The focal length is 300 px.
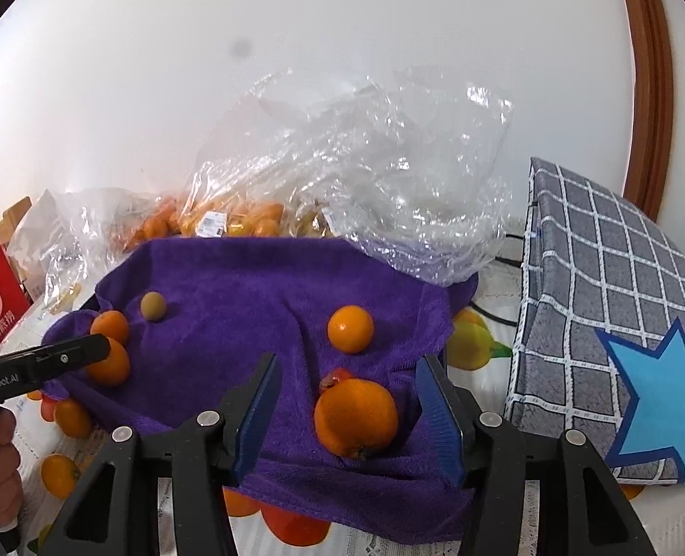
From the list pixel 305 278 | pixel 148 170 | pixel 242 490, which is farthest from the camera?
pixel 148 170

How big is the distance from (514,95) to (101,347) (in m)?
0.525

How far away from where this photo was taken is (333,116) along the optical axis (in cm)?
34.0

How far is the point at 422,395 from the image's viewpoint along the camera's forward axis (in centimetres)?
10.6

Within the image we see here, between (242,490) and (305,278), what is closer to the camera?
(242,490)

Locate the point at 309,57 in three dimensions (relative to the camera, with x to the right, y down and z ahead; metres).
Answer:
(-0.046, -0.303, 0.334)

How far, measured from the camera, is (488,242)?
21.9 centimetres

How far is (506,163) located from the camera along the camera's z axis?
37.2 cm

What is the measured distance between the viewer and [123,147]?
0.439 meters

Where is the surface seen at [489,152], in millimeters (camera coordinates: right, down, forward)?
(114, -99, 203)

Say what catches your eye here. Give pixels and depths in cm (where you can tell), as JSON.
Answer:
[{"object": "towel", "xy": [244, 302], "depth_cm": 26.1}, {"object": "smaller orange", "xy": [350, 329], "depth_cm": 19.6}, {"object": "small red fruit", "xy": [335, 378]}, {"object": "blue star", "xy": [665, 402]}]

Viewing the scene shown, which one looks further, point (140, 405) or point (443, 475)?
point (140, 405)

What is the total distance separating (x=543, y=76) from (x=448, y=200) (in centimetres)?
28.8

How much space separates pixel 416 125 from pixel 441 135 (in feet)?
0.096

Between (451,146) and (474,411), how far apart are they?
8.47 inches

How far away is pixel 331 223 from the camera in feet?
1.023

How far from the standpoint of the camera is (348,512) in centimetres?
11.1

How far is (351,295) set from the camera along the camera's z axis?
0.835ft
